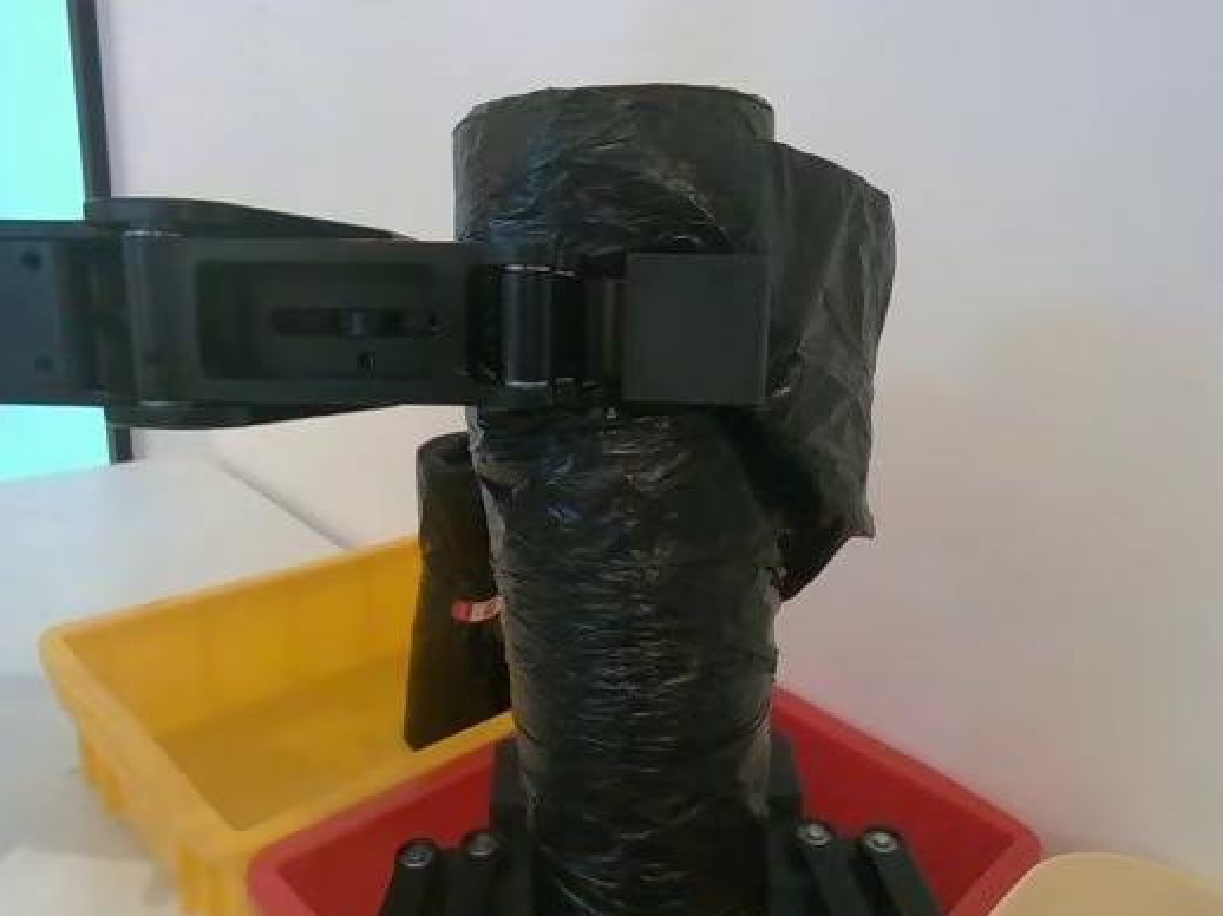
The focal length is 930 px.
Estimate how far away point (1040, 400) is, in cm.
33.7
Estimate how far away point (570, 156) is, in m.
0.113
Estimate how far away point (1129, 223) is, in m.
0.303
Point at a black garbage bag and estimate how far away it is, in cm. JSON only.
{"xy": [652, 532], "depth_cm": 12.6}
